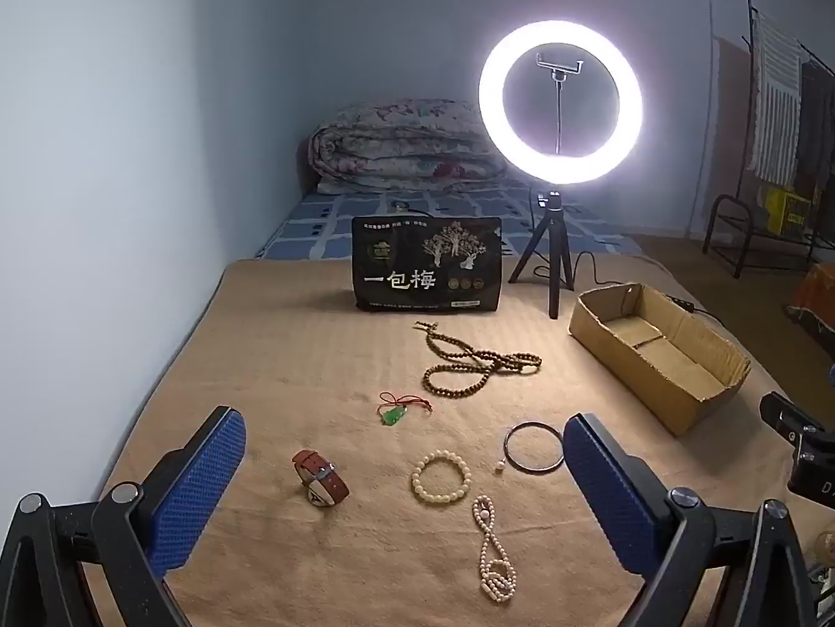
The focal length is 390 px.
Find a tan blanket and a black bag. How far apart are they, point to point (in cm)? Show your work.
Tan blanket: pixel (282, 576), depth ≈ 25.7 cm
Black bag: pixel (411, 262), depth ≈ 60.0 cm
Offset in the image plane ≈ 31.8 cm
Depth offset = 60.0 − 25.7 = 34.3 cm
Straight-line distance = √(offset in the image plane² + depth offset²) = √(31.8² + 34.3²) = 46.8 cm
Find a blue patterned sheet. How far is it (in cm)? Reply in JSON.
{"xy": [317, 228], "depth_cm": 102.0}
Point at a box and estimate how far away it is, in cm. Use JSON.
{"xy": [675, 363], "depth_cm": 46.8}
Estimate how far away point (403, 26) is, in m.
1.37
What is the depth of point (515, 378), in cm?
47.7
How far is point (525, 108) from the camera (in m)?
0.51
